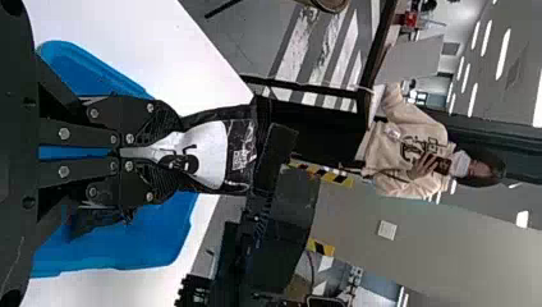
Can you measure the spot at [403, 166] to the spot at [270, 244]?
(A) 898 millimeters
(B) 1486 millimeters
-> (B)
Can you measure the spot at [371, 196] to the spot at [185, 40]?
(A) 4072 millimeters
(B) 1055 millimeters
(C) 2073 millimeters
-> (C)
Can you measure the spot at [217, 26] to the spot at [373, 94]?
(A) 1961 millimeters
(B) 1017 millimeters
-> (B)
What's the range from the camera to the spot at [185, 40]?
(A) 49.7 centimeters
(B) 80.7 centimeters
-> (A)
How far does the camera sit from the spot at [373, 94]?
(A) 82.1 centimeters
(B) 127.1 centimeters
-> (B)
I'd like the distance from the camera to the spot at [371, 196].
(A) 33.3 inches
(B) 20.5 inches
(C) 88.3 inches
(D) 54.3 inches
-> (C)
